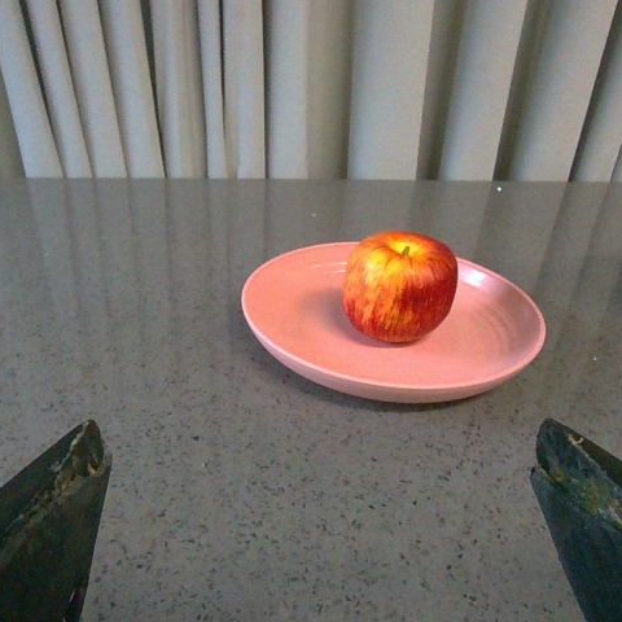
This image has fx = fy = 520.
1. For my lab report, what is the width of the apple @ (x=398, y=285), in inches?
The apple @ (x=398, y=285): about 2.7 inches.
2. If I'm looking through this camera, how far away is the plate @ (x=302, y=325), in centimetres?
Its depth is about 35.3 centimetres.
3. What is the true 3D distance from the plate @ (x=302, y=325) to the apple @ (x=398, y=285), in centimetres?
Best guess: 7.7 centimetres.
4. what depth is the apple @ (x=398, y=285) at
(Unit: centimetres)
Roughly 30.2 centimetres from the viewpoint.
